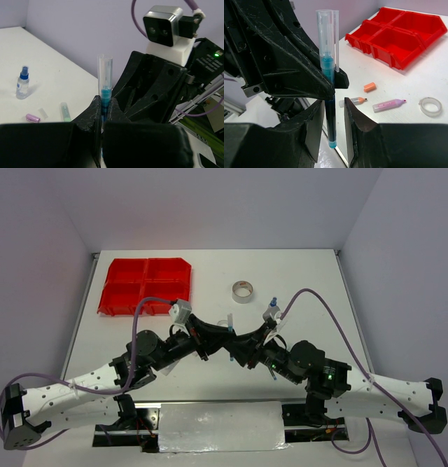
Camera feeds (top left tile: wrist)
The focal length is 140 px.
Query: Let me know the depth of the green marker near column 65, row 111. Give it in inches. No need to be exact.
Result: About 20 in from the camera.
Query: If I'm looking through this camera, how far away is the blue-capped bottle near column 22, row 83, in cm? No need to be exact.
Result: Maybe 42 cm.
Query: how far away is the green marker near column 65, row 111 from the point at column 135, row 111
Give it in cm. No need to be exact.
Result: I'd say 40 cm.
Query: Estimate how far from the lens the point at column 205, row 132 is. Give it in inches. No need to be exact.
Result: It's 101 in away.
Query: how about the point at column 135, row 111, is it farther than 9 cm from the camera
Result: Yes.
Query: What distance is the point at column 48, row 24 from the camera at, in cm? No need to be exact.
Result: Depth: 75 cm.
